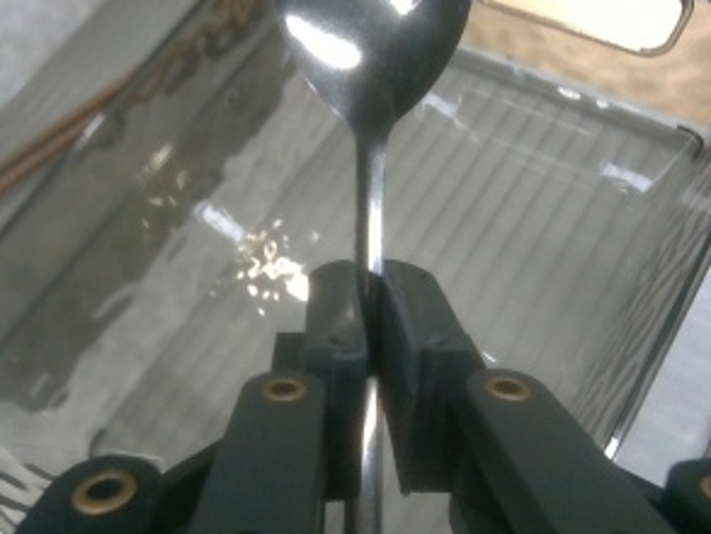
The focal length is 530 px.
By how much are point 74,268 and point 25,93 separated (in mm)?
199

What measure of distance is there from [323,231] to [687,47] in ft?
0.520

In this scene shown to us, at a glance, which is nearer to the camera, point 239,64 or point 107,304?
point 107,304

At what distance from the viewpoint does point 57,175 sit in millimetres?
174

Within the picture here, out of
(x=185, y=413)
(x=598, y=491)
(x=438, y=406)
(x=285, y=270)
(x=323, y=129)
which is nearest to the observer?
(x=598, y=491)

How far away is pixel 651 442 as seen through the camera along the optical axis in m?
0.191

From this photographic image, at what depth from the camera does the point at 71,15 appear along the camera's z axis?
308mm

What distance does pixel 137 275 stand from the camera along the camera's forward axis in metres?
0.190

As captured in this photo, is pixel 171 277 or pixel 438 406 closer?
pixel 438 406

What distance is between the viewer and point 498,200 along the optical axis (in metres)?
0.233

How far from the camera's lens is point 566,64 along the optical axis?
244mm

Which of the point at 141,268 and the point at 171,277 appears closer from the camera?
the point at 141,268

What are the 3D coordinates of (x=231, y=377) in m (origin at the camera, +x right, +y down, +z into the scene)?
(-0.051, 0.046, 0.216)

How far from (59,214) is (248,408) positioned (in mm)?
150

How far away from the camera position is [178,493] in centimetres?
5.8

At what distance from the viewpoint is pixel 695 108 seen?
0.743 ft

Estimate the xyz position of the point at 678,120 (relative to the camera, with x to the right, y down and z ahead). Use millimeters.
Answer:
(137, -63, 234)

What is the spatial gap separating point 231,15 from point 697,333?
216 mm

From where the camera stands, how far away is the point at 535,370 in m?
0.203

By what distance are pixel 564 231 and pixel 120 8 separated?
28.6cm

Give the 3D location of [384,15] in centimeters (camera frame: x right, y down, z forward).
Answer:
(0.4, -3.7, 7.8)

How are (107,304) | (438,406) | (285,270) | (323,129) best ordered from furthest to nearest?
(323,129) → (285,270) → (107,304) → (438,406)

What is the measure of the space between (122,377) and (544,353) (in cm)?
17.3
